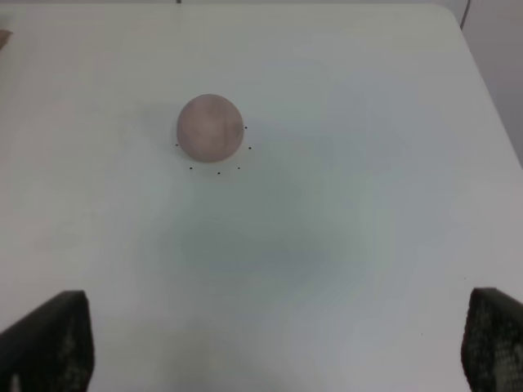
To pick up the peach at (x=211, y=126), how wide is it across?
roughly 0.065 m

